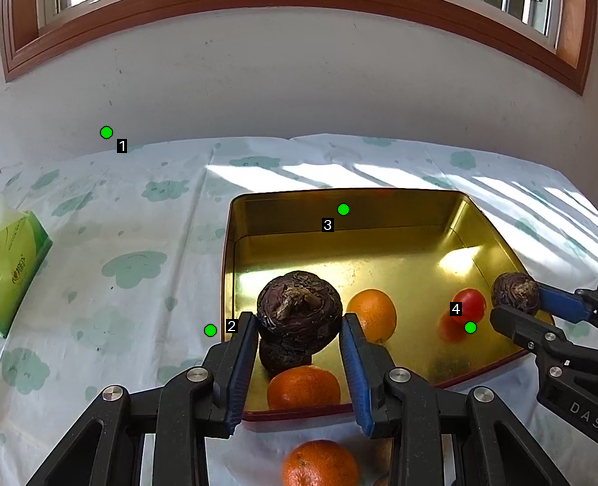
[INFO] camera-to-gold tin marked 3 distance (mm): 264
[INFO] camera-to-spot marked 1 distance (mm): 507
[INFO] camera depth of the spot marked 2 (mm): 200
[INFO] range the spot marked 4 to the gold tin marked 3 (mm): 157
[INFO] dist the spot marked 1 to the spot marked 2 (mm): 572
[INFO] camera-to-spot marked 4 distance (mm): 205
